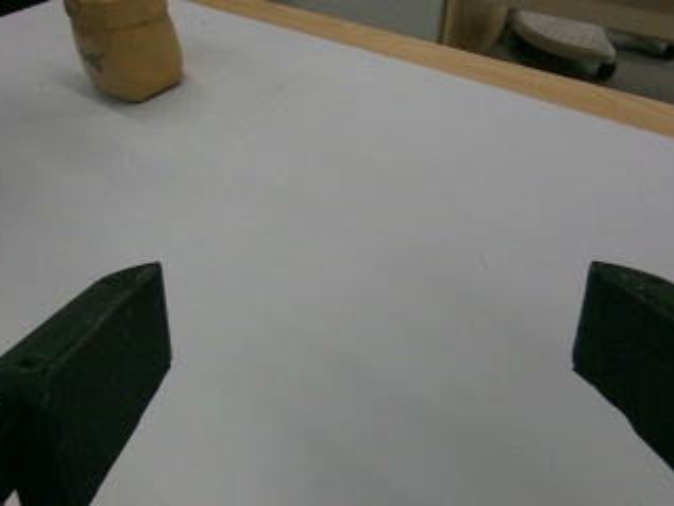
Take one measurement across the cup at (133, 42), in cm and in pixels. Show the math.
True size ≈ 7.3 cm
Edges: (81, 57), (174, 31)
Size in the image = √((174 − 81)² + (57 − 31)²) = 97 px
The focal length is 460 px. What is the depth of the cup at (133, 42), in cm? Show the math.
Depth = focal length × true size ÷ size in the image = 460 × 7.3 ÷ 97 = 34.6 cm
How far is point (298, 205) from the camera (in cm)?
28.1
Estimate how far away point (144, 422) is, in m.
0.189
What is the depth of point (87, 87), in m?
0.388
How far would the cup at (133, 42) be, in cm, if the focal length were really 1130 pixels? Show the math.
Depth = focal length × true size ÷ size in the image = 1130 × 7.3 ÷ 97 = 85.0 cm
